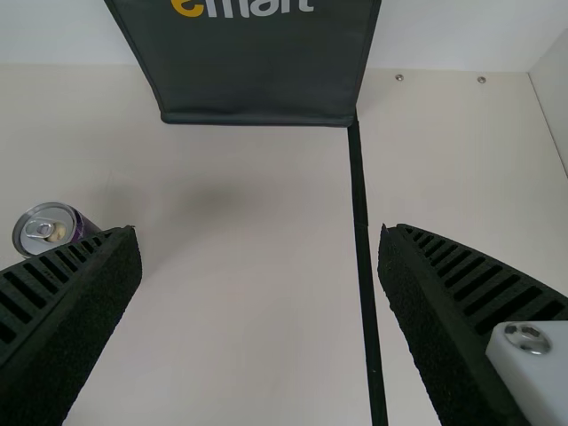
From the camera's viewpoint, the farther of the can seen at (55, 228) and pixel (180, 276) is pixel (180, 276).
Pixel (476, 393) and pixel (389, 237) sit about two inches from each other.
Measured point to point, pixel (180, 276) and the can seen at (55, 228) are six inches apart.
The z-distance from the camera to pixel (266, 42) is sixteen inches.
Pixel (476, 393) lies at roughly two inches from the camera.
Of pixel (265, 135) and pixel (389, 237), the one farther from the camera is pixel (265, 135).
